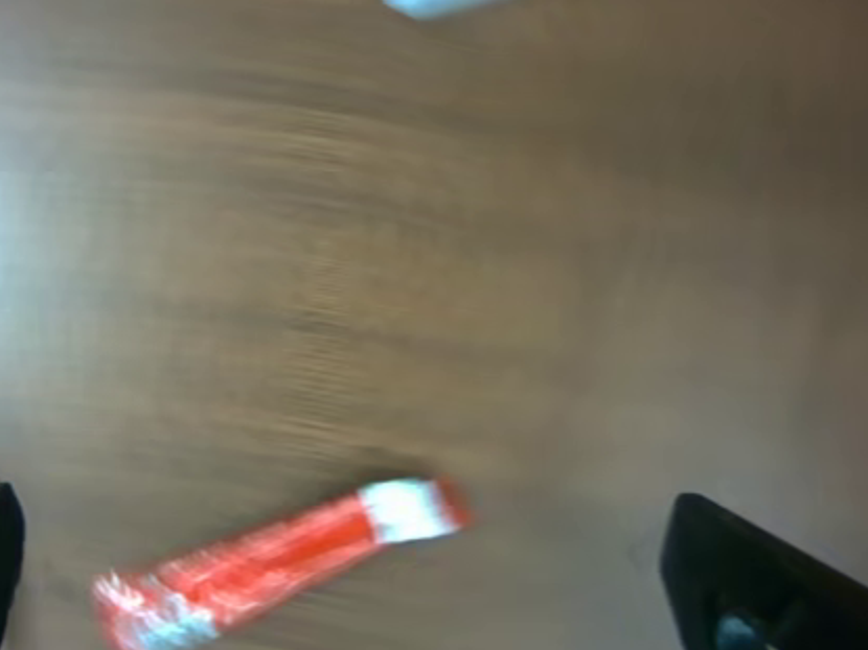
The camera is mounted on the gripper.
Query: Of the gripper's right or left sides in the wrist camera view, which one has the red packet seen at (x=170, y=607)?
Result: left
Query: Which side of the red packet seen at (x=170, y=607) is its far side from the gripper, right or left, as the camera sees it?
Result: left
